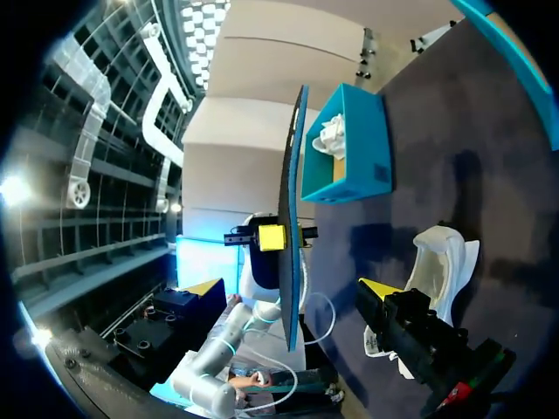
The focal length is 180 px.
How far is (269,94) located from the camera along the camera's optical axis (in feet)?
5.900

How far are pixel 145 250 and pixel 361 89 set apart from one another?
726.9 centimetres

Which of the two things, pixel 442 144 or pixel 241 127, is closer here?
pixel 442 144

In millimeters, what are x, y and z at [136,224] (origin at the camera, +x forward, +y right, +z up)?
(4494, -5137, -330)

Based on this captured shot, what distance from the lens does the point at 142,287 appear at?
4.462 metres

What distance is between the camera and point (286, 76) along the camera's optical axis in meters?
1.672

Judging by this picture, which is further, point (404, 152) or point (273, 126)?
point (273, 126)

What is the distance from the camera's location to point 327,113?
1.812 ft

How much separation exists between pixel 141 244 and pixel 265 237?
7.110m

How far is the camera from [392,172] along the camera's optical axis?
410mm

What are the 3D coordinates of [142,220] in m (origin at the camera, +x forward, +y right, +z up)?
(4.815, -5.129, -0.192)

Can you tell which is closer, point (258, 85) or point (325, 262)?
point (325, 262)

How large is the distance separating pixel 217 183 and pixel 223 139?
448 millimetres

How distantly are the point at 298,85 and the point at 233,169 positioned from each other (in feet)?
4.097

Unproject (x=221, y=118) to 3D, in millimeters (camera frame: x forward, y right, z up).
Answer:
(1610, -723, 994)

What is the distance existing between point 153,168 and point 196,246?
5.368m

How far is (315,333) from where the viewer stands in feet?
2.491

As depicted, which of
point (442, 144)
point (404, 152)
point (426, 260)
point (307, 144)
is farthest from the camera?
point (307, 144)

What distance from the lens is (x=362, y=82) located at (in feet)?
5.813

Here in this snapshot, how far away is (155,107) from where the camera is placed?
3.256m

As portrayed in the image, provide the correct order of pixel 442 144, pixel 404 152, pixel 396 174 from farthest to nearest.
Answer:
1. pixel 396 174
2. pixel 404 152
3. pixel 442 144

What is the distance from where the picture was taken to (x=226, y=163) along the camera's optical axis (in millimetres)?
1633

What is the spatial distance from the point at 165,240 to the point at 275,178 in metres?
6.455
